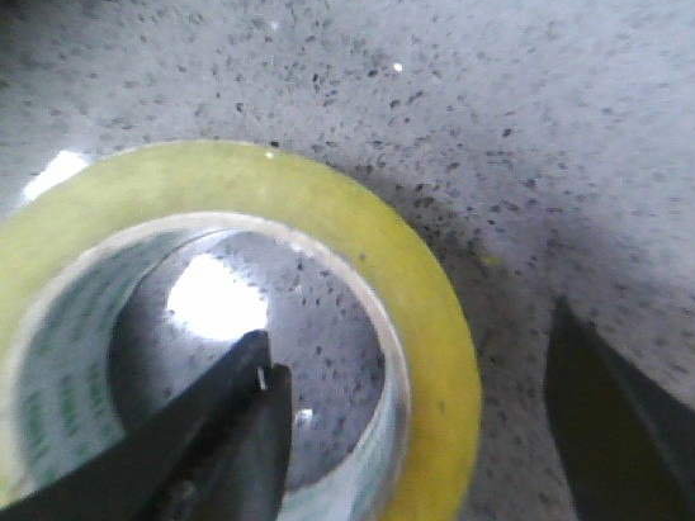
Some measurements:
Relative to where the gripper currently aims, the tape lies five centimetres to the left and three centimetres up.
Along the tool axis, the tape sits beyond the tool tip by two centimetres.
